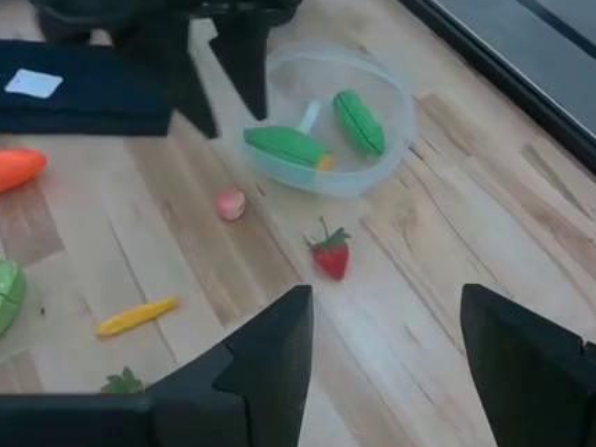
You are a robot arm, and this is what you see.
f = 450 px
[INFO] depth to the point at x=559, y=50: 1881mm
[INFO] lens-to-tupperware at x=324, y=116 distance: 493mm
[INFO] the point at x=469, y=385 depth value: 353mm
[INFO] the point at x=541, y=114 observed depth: 480mm
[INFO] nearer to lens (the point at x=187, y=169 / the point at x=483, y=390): The point at x=483, y=390
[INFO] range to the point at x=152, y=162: 480mm
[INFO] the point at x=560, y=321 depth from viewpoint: 374mm
